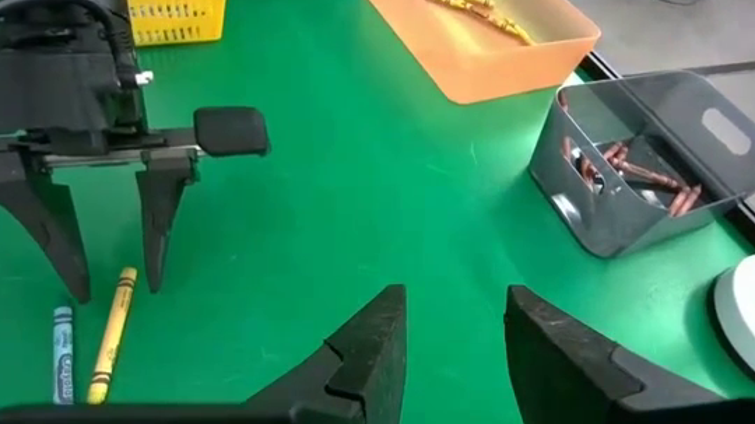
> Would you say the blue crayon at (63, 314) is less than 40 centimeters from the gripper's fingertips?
yes
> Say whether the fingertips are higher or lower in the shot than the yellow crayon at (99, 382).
higher
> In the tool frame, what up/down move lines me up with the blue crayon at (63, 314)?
down by 8.5 centimeters
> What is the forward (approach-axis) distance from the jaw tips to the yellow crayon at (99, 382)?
10.8 centimeters
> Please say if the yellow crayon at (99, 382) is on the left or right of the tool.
left
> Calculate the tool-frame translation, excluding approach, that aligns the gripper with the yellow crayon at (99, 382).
left by 18.9 centimeters; down by 10.9 centimeters
